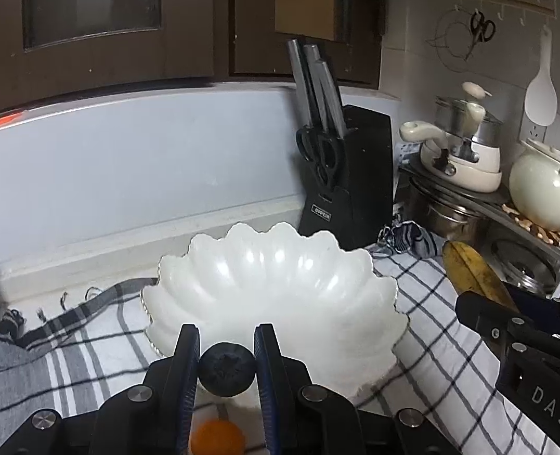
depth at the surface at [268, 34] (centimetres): 46.8
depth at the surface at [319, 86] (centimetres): 37.5
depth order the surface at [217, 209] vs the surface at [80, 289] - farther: surface at [217, 209]
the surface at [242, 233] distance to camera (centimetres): 43.9
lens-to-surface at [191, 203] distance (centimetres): 46.6
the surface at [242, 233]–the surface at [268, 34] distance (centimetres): 33.7
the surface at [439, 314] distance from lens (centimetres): 41.9
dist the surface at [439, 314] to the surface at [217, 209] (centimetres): 37.6
